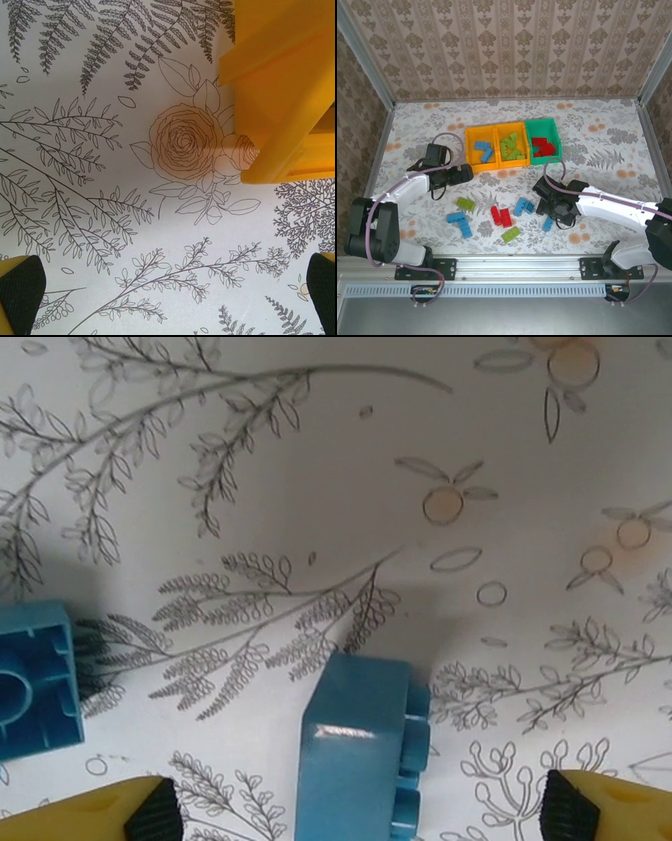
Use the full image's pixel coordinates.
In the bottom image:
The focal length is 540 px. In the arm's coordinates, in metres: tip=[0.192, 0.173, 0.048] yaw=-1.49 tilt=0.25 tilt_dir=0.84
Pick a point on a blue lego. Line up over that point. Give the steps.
Blue lego: pixel (354, 787)
Spot straight below the gripper: (365, 780)
Gap right in the picture ≈ -0.002 m
Gap up in the picture ≈ -0.002 m
Picture right, in the arm's axes = (cos(yaw), sin(yaw)) = (cos(-1.49), sin(-1.49)) = (0.081, -0.997)
Picture up, in the arm's axes = (-sin(yaw), cos(yaw)) = (0.997, 0.081)
Move = gap right * picture right + gap up * picture up = -0.002 * (0.081, -0.997) + (-0.002) * (0.997, 0.081) = (-0.002, 0.002) m
Target = tip + move = (0.192, 0.173) + (-0.002, 0.002) = (0.190, 0.175) m
Length of the move = sqrt((-0.002)^2 + 0.002^2) = 0.003 m
Already lined up (within 0.02 m)? 0.003 < 0.02, so yes
